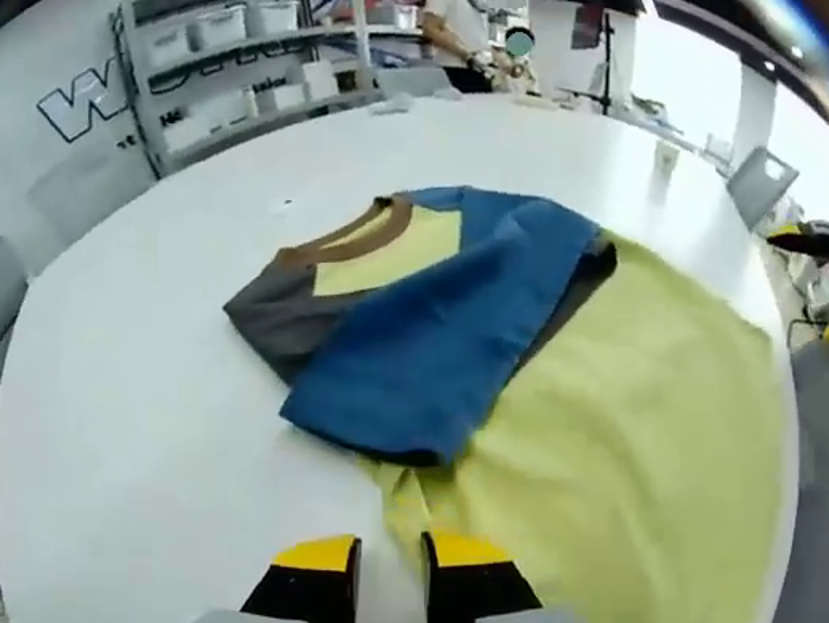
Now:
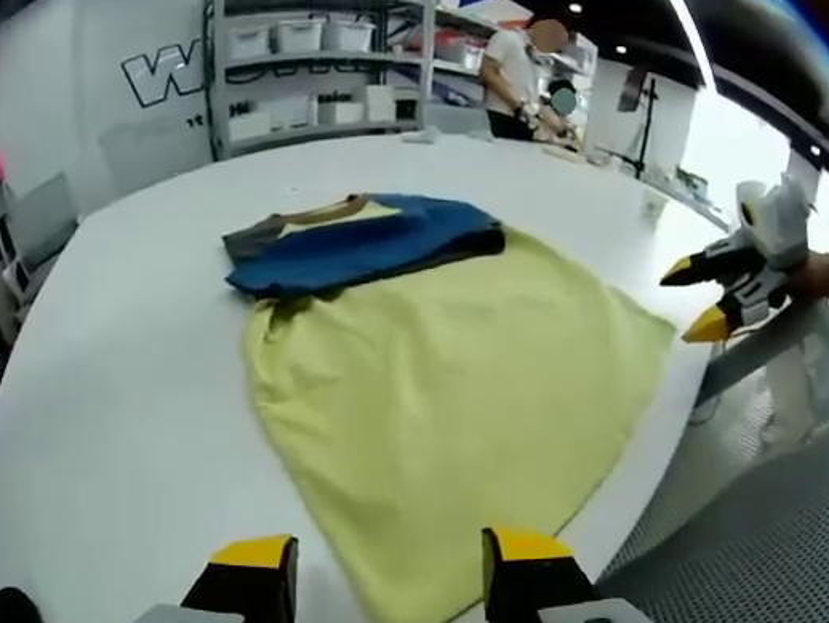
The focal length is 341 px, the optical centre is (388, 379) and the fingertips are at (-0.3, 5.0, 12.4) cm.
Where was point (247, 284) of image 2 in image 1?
[348, 437]
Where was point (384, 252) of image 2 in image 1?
[505, 308]
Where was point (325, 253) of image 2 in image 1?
[423, 326]
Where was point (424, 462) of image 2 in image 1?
out of view
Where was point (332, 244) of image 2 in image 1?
[423, 303]
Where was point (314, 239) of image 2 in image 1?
[402, 301]
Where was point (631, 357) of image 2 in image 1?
[763, 395]
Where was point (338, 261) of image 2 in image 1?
[457, 344]
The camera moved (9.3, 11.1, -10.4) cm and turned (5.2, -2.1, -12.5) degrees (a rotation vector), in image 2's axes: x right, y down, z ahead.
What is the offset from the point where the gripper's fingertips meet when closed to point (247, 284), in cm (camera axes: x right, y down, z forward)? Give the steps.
In image 1: (348, 437)
Lens distortion: small
Without the rotation = (348, 437) rotated by (-5.2, 2.1, 12.5) degrees = (345, 460)
Shift in y = 460 - 284 = 176 px
Pixels from centre = 460 - 379 = 81 px
Depth = (focal length × move down - pixels from centre × move ahead) / shift = (341 × 11.1 - 81 × (-10.4)) / 176 = (3785.1 - (-842.4)) / 176 = 4627.5 / 176 = 26.3 cm
Right of the camera ≈ -12.0 cm
Down from the camera ≈ -8.1 cm
Offset = (right, down, depth) - fingertips = (-12.0, -8.1, 26.3) - (-0.3, 5.0, 12.4) = (-11.7, -13.1, 13.9) cm
If I closed now, would that point be between the fingertips? no
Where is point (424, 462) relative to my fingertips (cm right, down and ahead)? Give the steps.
In image 1: out of view, so can't triangulate
Depth by eye ≈ 17.1 cm
Right of the camera = (x - centre x) × depth / focal length = (424 - 388) × 17.1 / 341 = 1.8 cm
Down from the camera = (y - centre y) × depth / focal length = (462 - 379) × 17.1 / 341 = 4.2 cm
Offset = (right, down, depth) - fingertips = (1.8, 4.2, 17.1) - (-0.3, 5.0, 12.4) = (2.1, -0.8, 4.7) cm
If I closed now, would that point be between the fingertips? no
